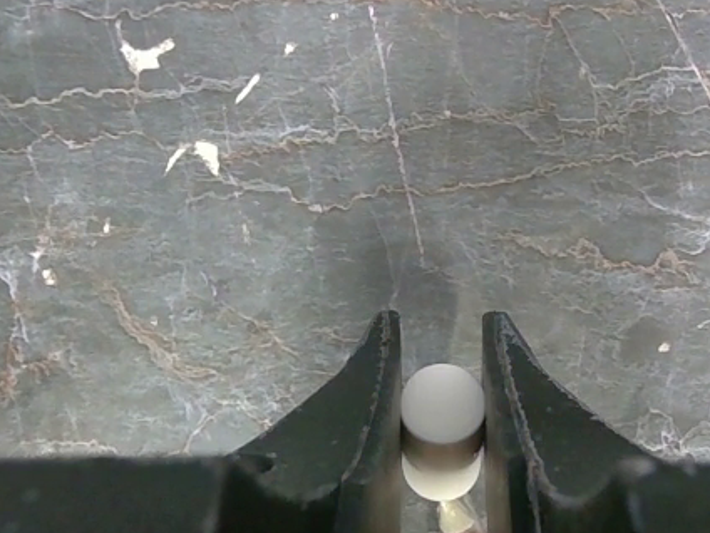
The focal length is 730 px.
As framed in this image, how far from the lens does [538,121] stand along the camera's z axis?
17.3 cm

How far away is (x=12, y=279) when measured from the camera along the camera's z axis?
0.16 m

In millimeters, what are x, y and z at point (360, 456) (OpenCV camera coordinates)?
(1, 20, 78)

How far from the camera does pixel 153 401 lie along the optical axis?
16.9 cm

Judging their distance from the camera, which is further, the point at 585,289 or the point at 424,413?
the point at 585,289

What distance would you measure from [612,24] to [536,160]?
4.0 centimetres

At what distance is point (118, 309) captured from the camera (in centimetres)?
16.7

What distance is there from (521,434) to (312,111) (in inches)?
4.13

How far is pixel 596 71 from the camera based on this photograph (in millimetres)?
174

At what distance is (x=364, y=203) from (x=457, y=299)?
0.03 meters

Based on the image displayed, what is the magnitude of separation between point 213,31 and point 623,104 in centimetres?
10.0

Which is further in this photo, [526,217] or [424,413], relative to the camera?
[526,217]

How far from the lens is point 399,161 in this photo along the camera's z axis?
0.17 m

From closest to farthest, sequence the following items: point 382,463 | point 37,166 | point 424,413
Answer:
point 382,463, point 424,413, point 37,166

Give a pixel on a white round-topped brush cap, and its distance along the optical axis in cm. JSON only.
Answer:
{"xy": [441, 414], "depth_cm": 12.0}

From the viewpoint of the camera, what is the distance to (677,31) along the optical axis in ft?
0.57

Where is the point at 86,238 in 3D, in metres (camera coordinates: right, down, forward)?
(-0.057, -0.006, 0.165)

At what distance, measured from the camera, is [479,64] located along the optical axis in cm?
17.1
